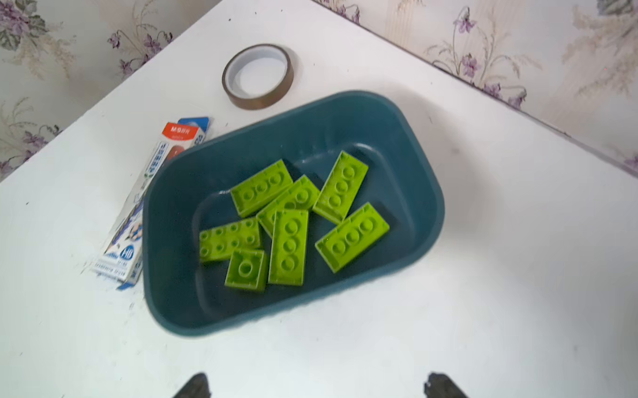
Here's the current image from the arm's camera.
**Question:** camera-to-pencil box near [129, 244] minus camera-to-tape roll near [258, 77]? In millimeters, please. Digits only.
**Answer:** -90

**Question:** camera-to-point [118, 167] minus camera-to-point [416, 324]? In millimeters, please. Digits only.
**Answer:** 136

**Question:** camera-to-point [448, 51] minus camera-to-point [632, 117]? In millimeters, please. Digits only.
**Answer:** 91

